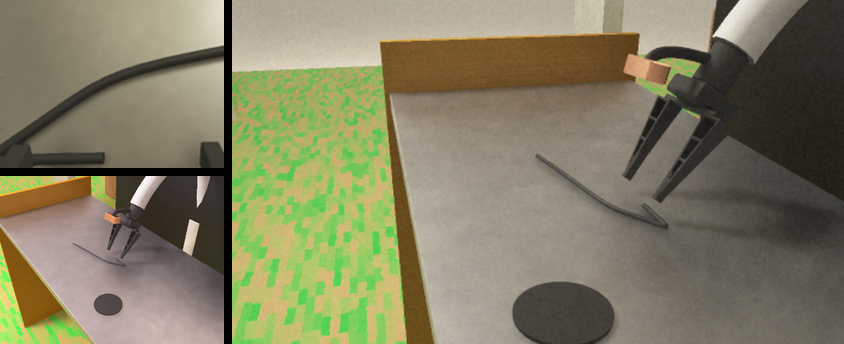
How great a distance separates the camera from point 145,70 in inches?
5.99

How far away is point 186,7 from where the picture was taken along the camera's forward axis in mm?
162

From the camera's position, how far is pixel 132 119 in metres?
0.152

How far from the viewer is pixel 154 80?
0.155 m

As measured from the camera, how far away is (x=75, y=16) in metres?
0.171
